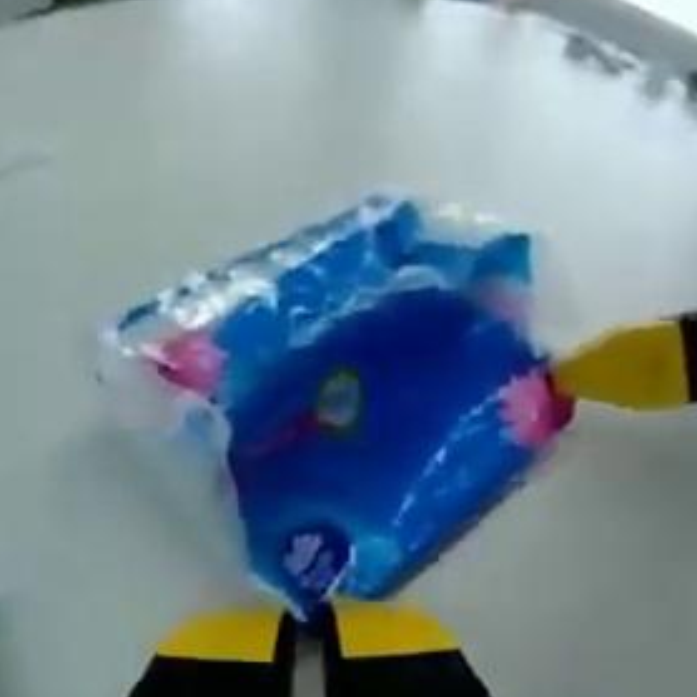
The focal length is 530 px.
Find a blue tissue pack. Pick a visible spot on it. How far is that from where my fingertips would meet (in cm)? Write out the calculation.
Where the fingertips would meet: pixel (281, 582), depth ~ 12.4 cm
Blue tissue pack: pixel (347, 379), depth ~ 15.1 cm
Forward = object depth - fingertip depth = 15.1 - 12.4 = 2.7 cm
Right of the fingertips ~ 1.8 cm
Down from the fingertips ~ -4.9 cm
Straight-line distance = sqrt(forward**2 + right**2 + down**2) = sqrt(2.7**2 + 1.8**2 + (-4.9)**2) = 5.9 cm
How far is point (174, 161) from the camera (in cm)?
28.4
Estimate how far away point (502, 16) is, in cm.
95.8
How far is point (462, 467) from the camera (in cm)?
15.2
